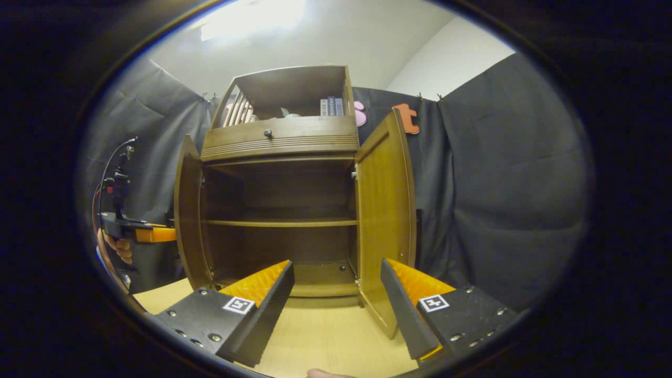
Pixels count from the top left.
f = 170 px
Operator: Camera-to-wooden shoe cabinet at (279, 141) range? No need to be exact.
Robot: 493 mm, roughly.
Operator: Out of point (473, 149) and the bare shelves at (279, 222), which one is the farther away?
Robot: It's point (473, 149).
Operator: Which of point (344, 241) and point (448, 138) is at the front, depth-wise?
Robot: Should be point (344, 241).
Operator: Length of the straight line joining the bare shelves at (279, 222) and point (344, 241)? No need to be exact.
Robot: 452 mm or so.
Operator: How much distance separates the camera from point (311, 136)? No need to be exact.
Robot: 505 mm.
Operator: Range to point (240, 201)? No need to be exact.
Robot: About 739 mm from the camera.
